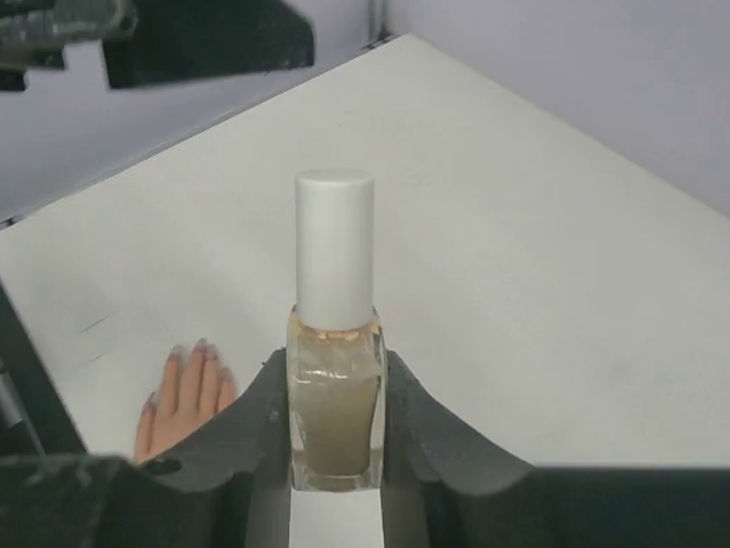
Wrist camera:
what is distance of pixel (590,11) to the camera
(in meters) Answer in a sentence.
Pixel (590,11) has a depth from the camera of 0.652 m.
what is distance of pixel (726,366) to the camera
(in meters) Answer in a sentence.
Pixel (726,366) has a depth from the camera of 0.523 m.
what is distance of pixel (688,305) to the camera
(in meters) Answer in a sentence.
Pixel (688,305) has a depth from the camera of 0.567 m.
what is distance of pixel (369,323) to the camera
(in meters) Answer in a sentence.
Pixel (369,323) has a depth from the camera of 0.111 m.
what is distance of pixel (178,143) to the camera
(in meters) Answer in a sentence.
Pixel (178,143) has a depth from the camera of 0.744 m.
what is distance of pixel (447,456) to the camera
(in meters) Answer in a sentence.
Pixel (447,456) has a depth from the camera of 0.079 m.
Can you tell how far pixel (173,406) is from the camera (meters)? Answer in a sentence.
The distance between the lens and pixel (173,406) is 0.472 m.
